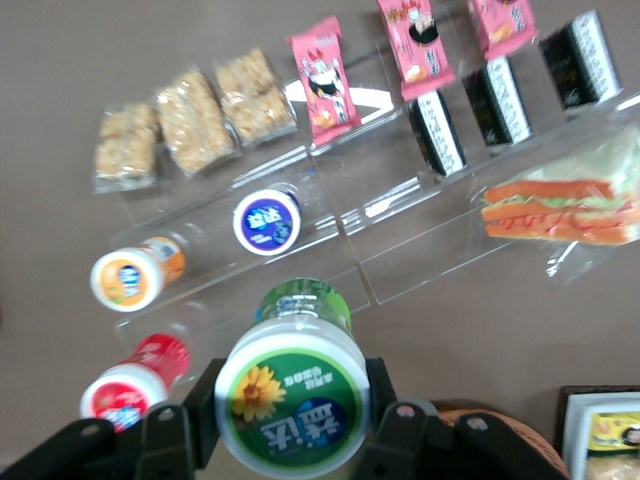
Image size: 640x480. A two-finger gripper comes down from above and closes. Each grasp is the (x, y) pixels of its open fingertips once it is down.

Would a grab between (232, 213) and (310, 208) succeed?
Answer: Yes

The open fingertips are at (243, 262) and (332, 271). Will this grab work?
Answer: No

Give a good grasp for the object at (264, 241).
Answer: [[243, 186], [298, 251]]

